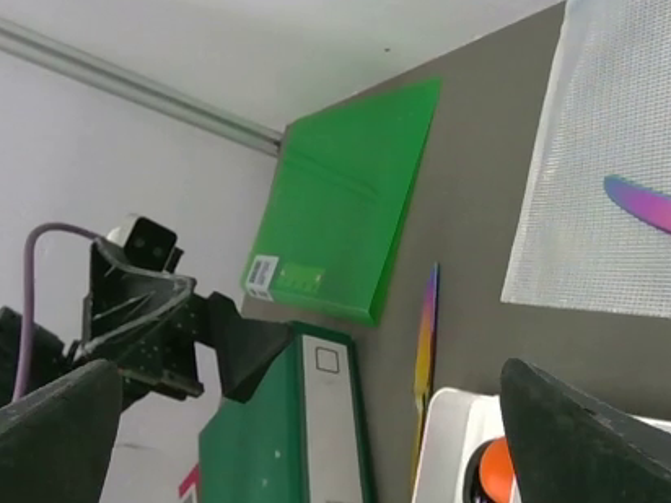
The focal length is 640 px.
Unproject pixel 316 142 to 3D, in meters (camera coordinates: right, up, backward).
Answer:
(-0.024, 0.136, -0.811)

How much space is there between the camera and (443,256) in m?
0.542

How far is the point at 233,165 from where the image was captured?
3.047 ft

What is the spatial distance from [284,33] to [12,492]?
623 mm

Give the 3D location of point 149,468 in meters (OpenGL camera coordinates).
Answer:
(-0.255, -0.297, -0.853)

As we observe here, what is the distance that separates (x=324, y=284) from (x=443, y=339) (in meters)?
0.200

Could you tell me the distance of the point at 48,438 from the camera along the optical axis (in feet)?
0.345

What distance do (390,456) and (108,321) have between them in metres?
0.253

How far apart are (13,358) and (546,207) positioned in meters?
0.381

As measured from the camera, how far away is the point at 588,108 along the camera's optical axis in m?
0.448

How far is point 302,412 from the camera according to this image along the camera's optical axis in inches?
20.84

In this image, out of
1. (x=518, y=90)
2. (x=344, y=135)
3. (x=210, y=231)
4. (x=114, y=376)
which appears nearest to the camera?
(x=114, y=376)

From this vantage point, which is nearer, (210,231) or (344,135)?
(344,135)

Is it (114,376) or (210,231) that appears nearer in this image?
(114,376)

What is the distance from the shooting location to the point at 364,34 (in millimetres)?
630

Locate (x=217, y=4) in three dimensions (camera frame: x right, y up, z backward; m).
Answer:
(-0.115, 0.240, -0.629)

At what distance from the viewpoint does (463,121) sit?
1.873 feet

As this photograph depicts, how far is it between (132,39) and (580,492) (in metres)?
0.756

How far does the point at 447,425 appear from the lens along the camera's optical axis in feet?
1.457

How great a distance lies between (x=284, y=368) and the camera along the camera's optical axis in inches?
21.88

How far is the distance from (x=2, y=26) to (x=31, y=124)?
11.5cm

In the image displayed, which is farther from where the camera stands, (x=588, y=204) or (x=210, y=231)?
(x=210, y=231)

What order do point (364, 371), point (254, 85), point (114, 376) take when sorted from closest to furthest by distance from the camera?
point (114, 376), point (364, 371), point (254, 85)
